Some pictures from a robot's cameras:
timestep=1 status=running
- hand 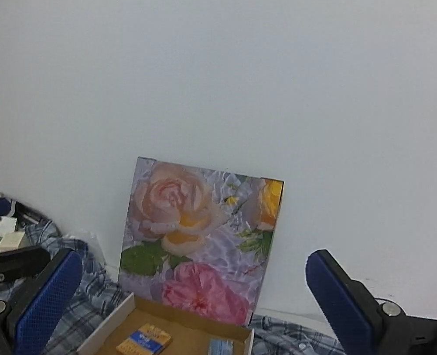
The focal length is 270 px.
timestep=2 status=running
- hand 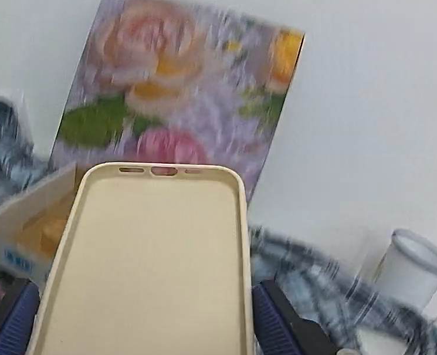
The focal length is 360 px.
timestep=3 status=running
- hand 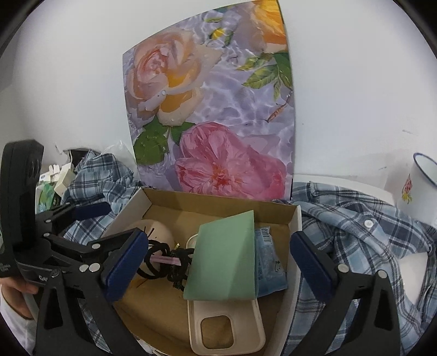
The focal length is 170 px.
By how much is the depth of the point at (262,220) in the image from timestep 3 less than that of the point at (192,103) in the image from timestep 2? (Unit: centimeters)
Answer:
26.7 cm
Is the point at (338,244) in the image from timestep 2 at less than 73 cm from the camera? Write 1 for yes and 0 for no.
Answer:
1
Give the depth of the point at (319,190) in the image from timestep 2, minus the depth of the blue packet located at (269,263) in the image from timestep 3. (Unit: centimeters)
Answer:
39.3 cm
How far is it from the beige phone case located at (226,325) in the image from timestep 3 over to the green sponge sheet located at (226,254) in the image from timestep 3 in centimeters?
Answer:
~7.7 cm
